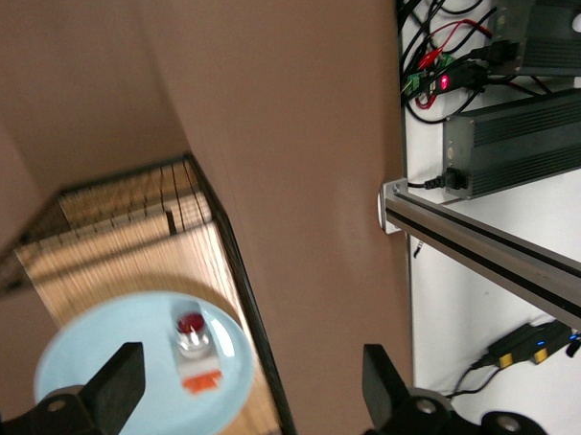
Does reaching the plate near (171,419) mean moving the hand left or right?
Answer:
Left
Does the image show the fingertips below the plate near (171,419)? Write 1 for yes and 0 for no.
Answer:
0
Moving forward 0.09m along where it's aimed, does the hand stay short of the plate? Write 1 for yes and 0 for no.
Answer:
1
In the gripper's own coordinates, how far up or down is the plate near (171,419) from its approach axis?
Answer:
Down by 0.149m
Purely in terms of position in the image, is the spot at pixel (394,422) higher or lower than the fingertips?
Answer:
Lower
